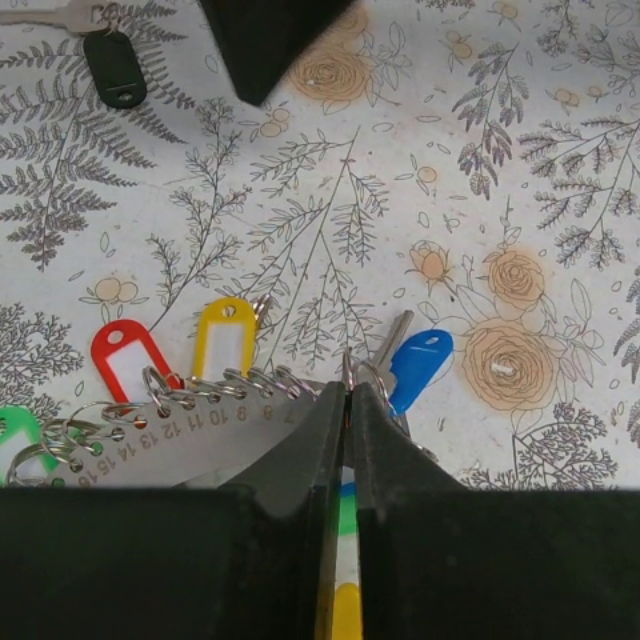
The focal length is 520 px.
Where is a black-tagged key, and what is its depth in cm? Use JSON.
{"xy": [108, 50], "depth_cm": 24.6}
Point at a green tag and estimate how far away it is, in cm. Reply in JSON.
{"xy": [7, 430], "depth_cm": 17.8}
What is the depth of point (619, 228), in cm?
24.7
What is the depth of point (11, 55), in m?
0.241
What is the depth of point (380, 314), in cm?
21.5
